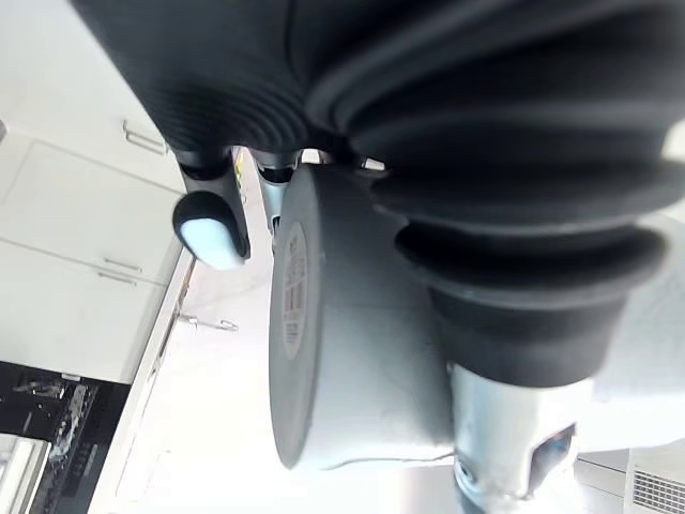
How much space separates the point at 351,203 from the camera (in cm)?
8.1

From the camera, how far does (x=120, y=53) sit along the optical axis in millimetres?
61

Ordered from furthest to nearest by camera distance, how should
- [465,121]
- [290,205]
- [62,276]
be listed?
[62,276], [290,205], [465,121]

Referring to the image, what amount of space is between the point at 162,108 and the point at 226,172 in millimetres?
36

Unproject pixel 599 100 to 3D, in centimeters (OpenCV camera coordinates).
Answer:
(3.0, -2.0, 3.9)

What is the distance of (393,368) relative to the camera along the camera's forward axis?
7.4 centimetres

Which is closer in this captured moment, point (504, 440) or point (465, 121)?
point (465, 121)

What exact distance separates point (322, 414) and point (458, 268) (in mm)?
44

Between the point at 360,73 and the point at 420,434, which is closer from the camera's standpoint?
the point at 360,73

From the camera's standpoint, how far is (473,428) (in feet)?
0.23

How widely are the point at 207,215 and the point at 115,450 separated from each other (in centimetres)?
151.1

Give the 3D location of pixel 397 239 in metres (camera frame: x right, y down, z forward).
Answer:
(0.010, -0.006, 0.072)

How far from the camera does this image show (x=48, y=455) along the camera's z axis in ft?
3.73

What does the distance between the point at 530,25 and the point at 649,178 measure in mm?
27

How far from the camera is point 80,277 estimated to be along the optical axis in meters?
1.21

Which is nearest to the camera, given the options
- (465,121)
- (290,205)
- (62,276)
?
(465,121)

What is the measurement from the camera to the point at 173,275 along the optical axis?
4.244 ft

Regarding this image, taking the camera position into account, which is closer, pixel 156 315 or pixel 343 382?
pixel 343 382

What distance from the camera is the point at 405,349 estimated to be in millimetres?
75

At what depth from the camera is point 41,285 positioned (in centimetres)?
116.1

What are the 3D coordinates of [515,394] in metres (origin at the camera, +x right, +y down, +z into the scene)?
(0.032, 0.025, 0.063)

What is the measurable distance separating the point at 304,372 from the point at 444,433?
37 millimetres

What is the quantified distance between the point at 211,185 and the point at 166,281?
4.445 ft
